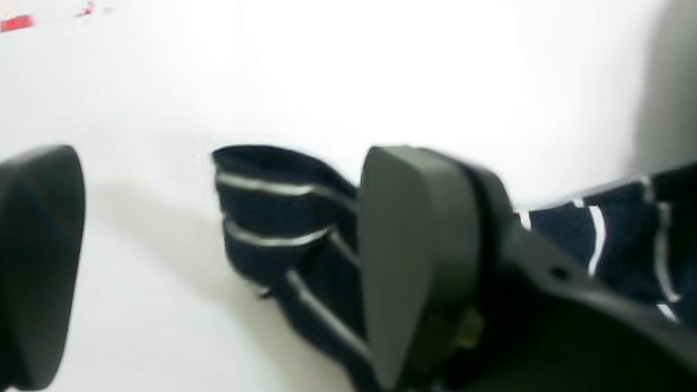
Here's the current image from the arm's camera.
Who is nearer to the camera, the spot at (x=361, y=5) or the spot at (x=432, y=200)? -> the spot at (x=432, y=200)
If I drew a straight line from the spot at (x=642, y=291) to the spot at (x=221, y=193), how long would it be (centimeters)? No need to be exact. -> approximately 18 cm
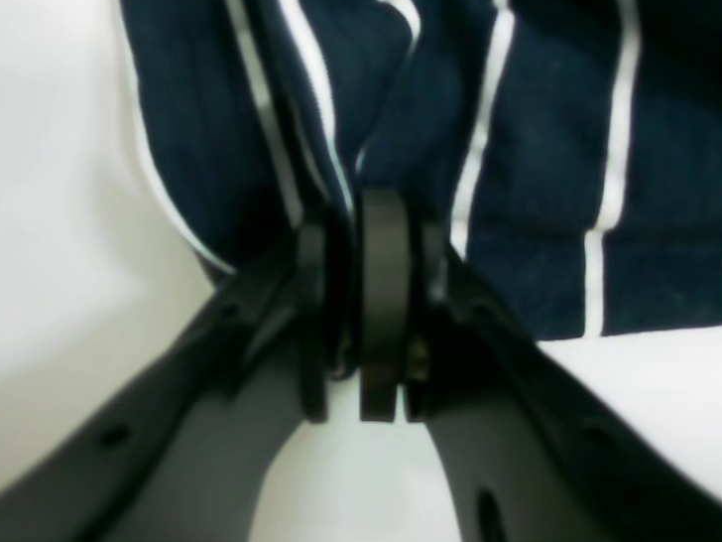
Who is nearer to the camera, the spot at (x=535, y=458) or the spot at (x=522, y=281)? -> the spot at (x=535, y=458)
If I drew a straight line from the spot at (x=144, y=416) to the spot at (x=522, y=281), how long would it be (centimeters)? No need to be exact. -> approximately 10 cm
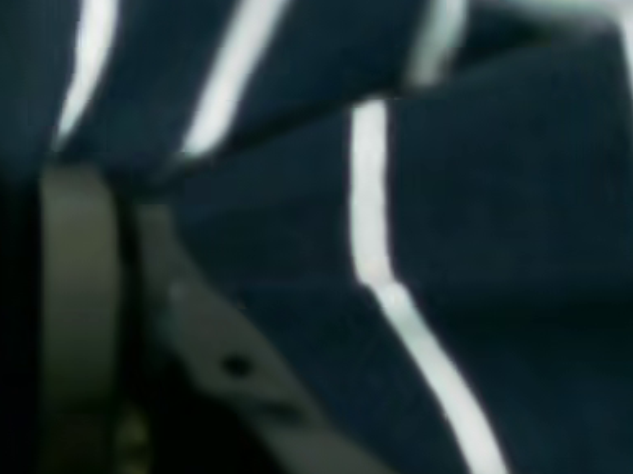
Who is nearer to the camera, the spot at (x=362, y=23) or the spot at (x=265, y=399)? -> the spot at (x=265, y=399)
If I drew a straight line from the spot at (x=180, y=353) to the spot at (x=453, y=378), how long would it be (centimeters)? No need to be exact. -> approximately 8 cm
